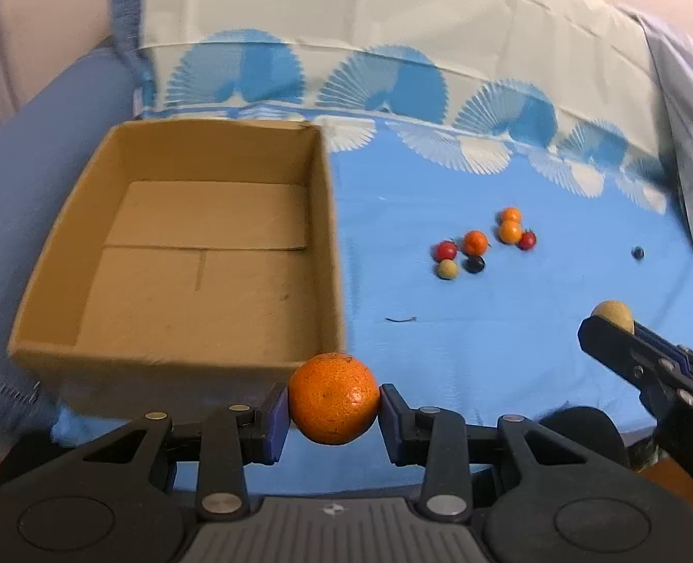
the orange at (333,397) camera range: 0.123 m.
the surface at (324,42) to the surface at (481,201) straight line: 0.406 m.
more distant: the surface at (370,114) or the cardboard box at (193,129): The surface at (370,114).
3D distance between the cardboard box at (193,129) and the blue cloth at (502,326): 0.480 m.
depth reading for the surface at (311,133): 0.467 m.
